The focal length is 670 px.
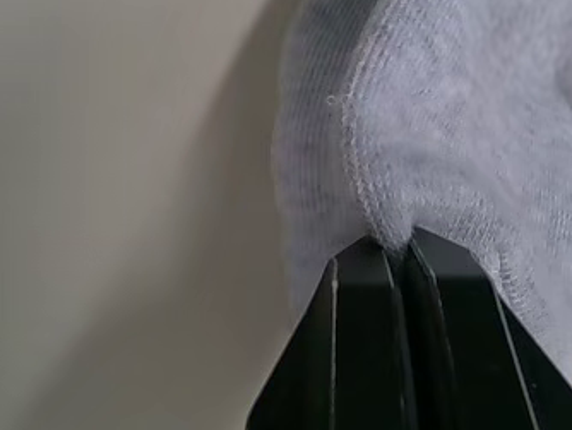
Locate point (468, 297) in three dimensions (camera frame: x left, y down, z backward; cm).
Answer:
(-1.9, 0.9, -7.1)

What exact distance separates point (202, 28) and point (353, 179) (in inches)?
2.00

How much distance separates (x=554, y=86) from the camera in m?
0.141

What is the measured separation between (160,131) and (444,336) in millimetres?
73

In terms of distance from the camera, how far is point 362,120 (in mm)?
103

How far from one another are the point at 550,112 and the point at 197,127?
0.075 m

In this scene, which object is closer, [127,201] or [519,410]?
[519,410]

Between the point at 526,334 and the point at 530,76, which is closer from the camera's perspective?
the point at 526,334

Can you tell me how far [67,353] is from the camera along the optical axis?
0.347ft

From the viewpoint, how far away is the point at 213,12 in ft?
0.434

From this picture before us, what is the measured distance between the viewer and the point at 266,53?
0.130 metres

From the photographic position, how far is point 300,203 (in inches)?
4.55

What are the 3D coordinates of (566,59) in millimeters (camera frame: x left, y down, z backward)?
(-60, -34, -138)

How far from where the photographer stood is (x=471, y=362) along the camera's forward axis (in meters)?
0.064

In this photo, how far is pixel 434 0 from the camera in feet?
0.374

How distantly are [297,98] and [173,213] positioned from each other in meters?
0.030

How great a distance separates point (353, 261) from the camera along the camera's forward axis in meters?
0.083

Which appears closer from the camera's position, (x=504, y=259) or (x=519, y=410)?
(x=519, y=410)

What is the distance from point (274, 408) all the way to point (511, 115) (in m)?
0.090

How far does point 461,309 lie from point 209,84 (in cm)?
7.4

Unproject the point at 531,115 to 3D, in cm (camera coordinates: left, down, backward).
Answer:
(-5.1, -2.1, -13.5)
